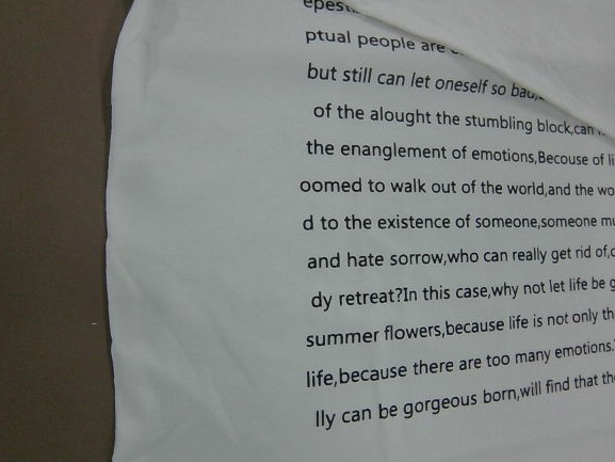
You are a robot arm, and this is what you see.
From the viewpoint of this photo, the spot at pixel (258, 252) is 279 mm away.
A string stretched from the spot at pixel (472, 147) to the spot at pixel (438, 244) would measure 71 mm.
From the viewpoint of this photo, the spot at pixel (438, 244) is 319 mm away.
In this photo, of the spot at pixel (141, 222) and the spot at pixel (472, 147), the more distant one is the spot at pixel (472, 147).
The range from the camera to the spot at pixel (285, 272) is 284 mm.
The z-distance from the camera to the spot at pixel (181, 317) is 263 mm.
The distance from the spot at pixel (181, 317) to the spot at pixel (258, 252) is 54 mm.
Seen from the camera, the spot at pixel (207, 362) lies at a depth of 266 mm.
